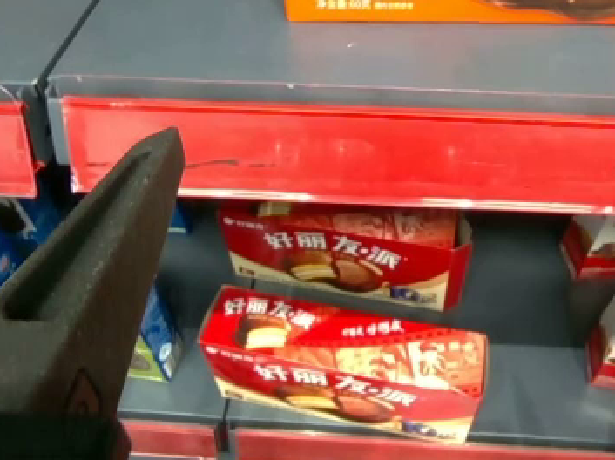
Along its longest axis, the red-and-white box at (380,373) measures 24 centimeters.
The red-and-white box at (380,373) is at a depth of 47 centimeters.
